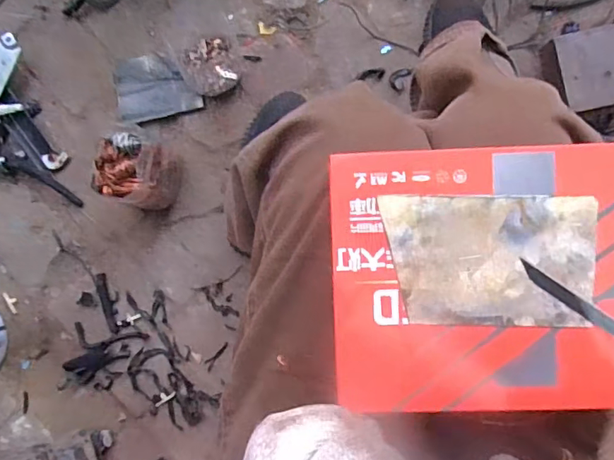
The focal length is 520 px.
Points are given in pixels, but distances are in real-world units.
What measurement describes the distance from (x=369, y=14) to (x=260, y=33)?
0.179m

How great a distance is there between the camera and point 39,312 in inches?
34.09

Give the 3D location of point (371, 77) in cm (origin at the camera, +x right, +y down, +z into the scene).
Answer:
(10.3, -24.3, 82.4)

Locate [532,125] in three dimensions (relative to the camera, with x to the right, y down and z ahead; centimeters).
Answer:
(15.0, -7.0, 34.3)

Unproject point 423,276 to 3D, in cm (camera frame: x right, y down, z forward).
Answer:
(6.7, 2.7, 29.5)

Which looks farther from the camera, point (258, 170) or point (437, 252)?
point (258, 170)

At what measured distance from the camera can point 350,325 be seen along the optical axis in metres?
0.298

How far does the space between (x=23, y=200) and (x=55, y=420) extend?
1.234ft

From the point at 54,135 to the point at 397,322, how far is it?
77.6 centimetres

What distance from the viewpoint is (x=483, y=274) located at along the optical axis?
0.961ft

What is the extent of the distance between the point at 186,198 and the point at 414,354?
0.612 metres

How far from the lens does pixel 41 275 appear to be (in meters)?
0.869

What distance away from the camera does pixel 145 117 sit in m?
0.845

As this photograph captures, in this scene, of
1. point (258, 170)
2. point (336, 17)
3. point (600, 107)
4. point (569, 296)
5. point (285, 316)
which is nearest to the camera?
point (569, 296)

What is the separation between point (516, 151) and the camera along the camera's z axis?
28.9 cm

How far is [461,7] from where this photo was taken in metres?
0.777

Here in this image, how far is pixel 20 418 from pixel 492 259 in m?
0.862

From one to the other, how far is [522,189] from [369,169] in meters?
0.086

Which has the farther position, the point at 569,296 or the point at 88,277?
the point at 88,277

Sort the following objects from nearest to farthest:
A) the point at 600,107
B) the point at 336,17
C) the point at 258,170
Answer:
the point at 258,170
the point at 600,107
the point at 336,17

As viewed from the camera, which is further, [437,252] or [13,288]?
[13,288]

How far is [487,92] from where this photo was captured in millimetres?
381

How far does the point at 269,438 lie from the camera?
16.6 centimetres
